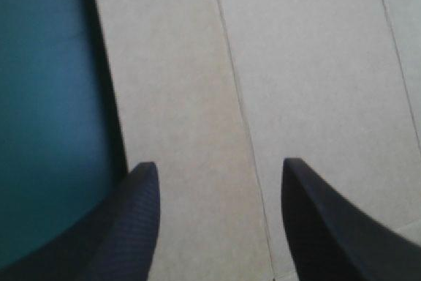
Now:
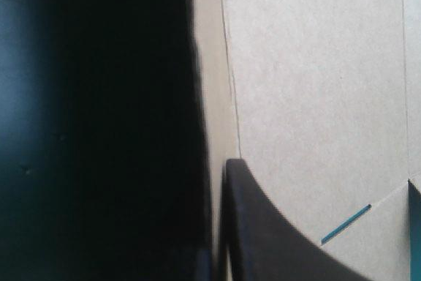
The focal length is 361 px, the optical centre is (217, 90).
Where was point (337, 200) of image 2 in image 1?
hidden
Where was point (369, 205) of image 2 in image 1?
hidden
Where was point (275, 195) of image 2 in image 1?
hidden
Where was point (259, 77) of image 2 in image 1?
[268, 126]
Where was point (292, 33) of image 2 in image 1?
[292, 96]
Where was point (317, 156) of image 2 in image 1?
hidden
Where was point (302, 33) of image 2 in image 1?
[300, 95]
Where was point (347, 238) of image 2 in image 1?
hidden
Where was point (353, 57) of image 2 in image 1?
[350, 110]
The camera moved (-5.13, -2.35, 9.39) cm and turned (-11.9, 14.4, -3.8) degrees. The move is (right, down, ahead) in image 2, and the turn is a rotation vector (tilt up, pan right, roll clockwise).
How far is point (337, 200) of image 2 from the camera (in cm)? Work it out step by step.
Match in image 1: hidden, so can't triangulate
Depth ≈ 22.4 cm
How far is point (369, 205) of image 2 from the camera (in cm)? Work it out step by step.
Match in image 1: hidden, so can't triangulate
Depth ≈ 24.9 cm
